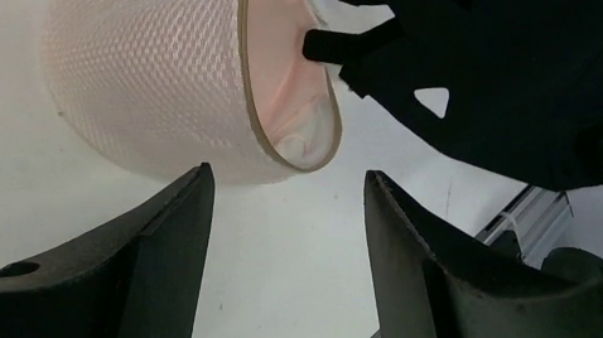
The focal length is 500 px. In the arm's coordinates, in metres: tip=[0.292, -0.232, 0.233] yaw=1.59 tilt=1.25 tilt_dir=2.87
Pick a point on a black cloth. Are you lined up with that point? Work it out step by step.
Black cloth: at (568, 40)
Spot straight below the gripper: (71, 210)
Error right in the picture ≈ 0.105 m
Error up in the picture ≈ 0.062 m
Picture right, in the arm's axes = (cos(yaw), sin(yaw)) = (cos(1.59), sin(1.59)) = (-0.019, 1.000)
Picture up, in the arm's axes = (-sin(yaw), cos(yaw)) = (-1.000, -0.019)
Move = error right * picture right + error up * picture up = 0.105 * (-0.019, 1.000) + 0.062 * (-1.000, -0.019) = (-0.064, 0.104) m
New position = tip + move = (0.292, -0.232) + (-0.064, 0.104) = (0.228, -0.128) m
Length of the move = sqrt((-0.064)^2 + 0.104^2) = 0.122 m
Lined up (within 0.02 m)? 0.122 >= 0.02, so no
